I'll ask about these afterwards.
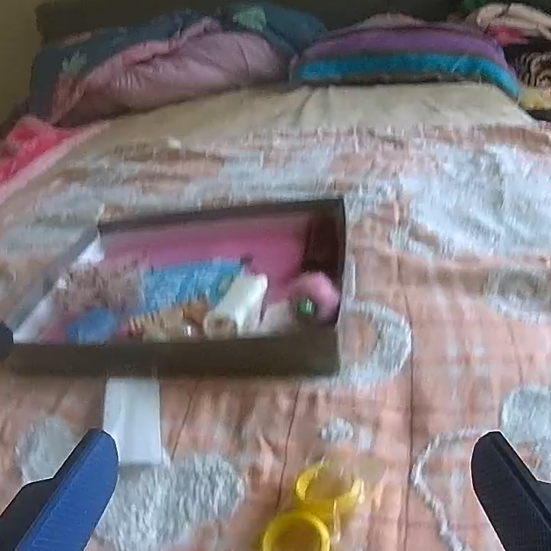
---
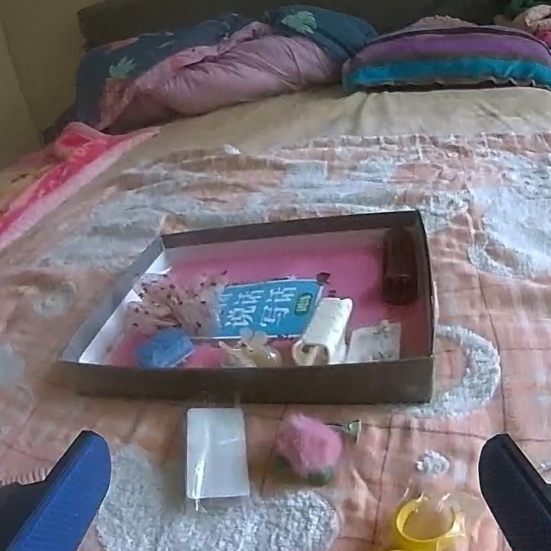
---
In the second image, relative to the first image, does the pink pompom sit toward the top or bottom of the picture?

Bottom

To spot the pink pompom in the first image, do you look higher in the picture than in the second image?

Yes

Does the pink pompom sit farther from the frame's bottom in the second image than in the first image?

No

